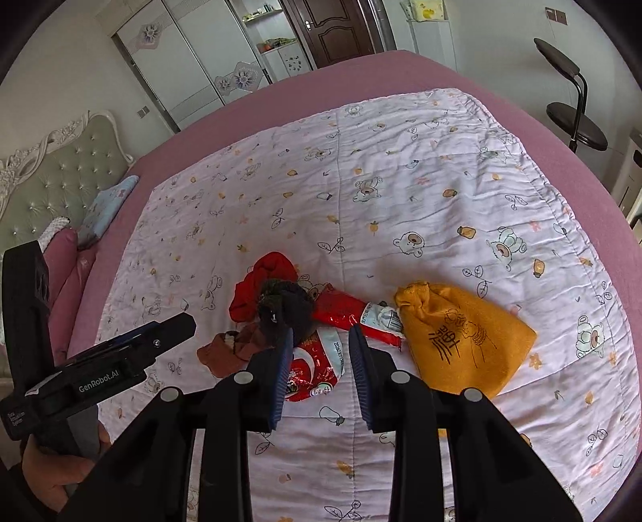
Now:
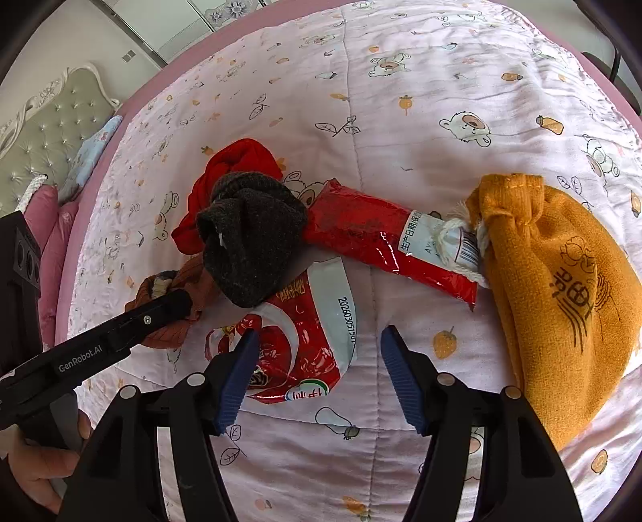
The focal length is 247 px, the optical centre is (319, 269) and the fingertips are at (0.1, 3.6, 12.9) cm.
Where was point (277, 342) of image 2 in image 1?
[303, 367]
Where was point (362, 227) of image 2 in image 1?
[343, 312]
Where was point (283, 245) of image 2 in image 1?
[303, 320]
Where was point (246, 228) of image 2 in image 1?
[284, 311]
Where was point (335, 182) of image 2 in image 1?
[330, 285]
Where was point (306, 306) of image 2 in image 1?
[318, 347]
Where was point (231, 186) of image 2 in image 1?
[275, 288]
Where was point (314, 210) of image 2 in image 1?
[318, 302]
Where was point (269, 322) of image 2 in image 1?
[297, 356]
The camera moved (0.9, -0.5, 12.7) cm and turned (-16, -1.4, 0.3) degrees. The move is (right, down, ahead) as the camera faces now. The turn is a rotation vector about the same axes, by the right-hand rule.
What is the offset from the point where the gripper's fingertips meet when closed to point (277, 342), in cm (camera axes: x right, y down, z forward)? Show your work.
In image 1: (303, 367)
Lens distortion: too large to triangulate
Estimated depth ≈ 11.2 cm
Right of the camera ≈ -2.0 cm
Down from the camera ≈ 3.5 cm
From the fingertips = (right, down, depth) − fingertips = (-2.0, 3.5, 11.2) − (0.1, 3.6, 12.9) = (-2.1, -0.1, -1.7) cm
Between the fingers? maybe
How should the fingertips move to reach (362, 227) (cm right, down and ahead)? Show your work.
In image 1: (343, 312)
Lens distortion: too large to triangulate
Estimated depth ≈ 12.1 cm
Right of the camera = (x − centre x) × depth ÷ focal length = (362 − 319) × 12.1 ÷ 247 = 2.1 cm
Down from the camera = (y − centre y) × depth ÷ focal length = (227 − 269) × 12.1 ÷ 247 = -2.1 cm
From the fingertips = (right, down, depth) − fingertips = (2.1, -2.1, 12.1) − (0.1, 3.6, 12.9) = (2.0, -5.7, -0.8) cm
Between the fingers? no
